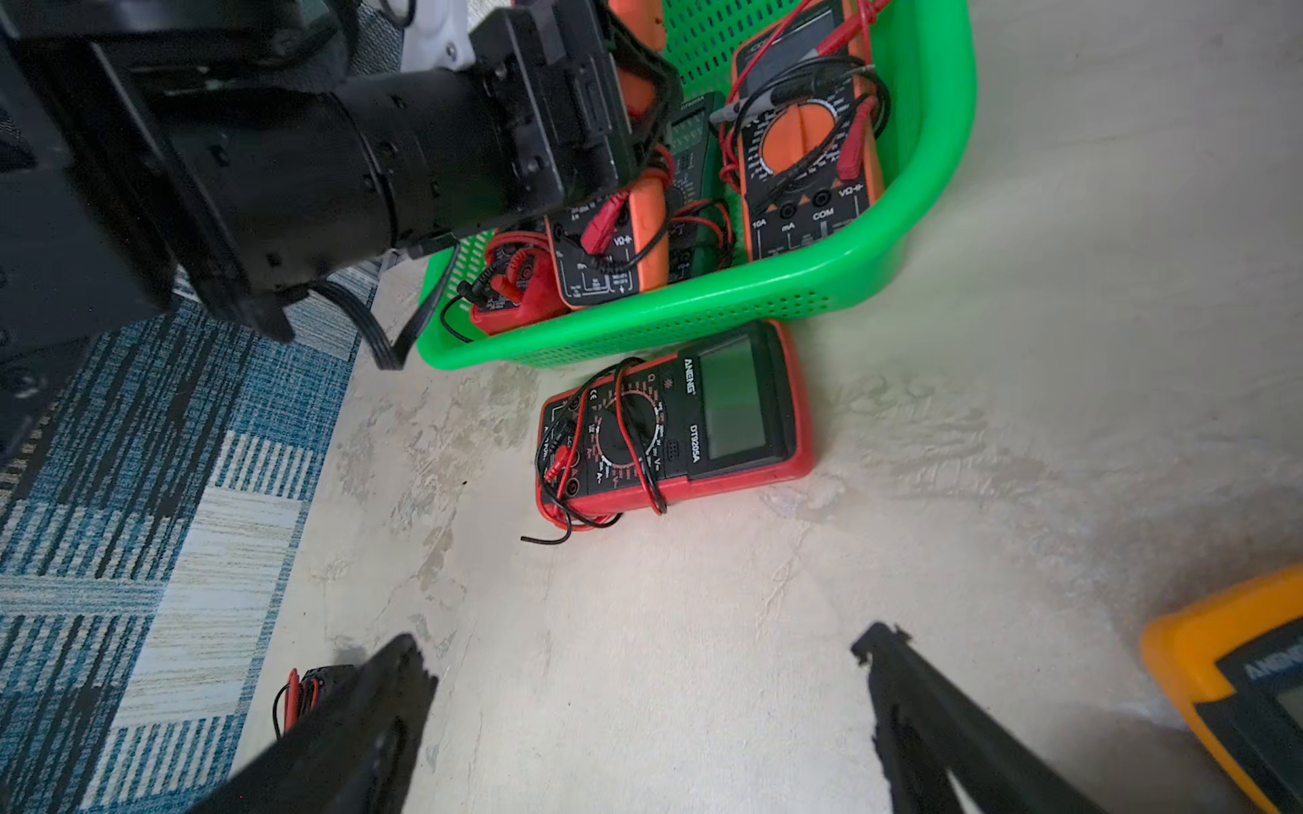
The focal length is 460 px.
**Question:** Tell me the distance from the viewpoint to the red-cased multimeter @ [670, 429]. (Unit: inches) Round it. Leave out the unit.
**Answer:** 11

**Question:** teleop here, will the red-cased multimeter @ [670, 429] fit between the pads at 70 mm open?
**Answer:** no

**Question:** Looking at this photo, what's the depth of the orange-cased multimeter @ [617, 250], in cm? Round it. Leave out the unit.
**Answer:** 25

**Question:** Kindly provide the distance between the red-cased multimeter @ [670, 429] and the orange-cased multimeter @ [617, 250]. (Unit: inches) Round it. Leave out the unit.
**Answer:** 4

